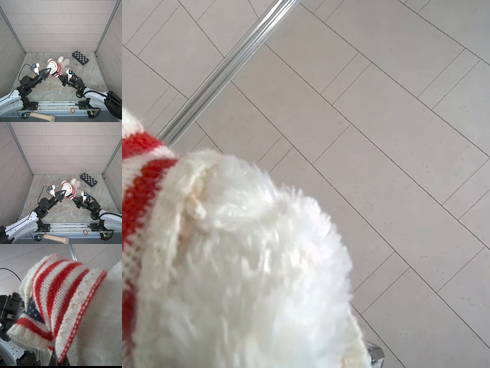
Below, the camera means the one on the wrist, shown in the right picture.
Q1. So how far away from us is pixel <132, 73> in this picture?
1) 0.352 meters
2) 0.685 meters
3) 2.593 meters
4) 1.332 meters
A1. 2

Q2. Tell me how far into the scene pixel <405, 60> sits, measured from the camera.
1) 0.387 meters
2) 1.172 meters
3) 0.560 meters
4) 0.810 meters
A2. 4

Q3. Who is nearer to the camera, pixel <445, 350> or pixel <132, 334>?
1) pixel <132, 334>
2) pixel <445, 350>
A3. 1

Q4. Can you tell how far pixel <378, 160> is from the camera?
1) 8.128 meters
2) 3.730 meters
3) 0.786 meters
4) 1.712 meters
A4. 3

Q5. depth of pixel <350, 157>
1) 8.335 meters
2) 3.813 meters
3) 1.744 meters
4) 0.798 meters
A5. 4

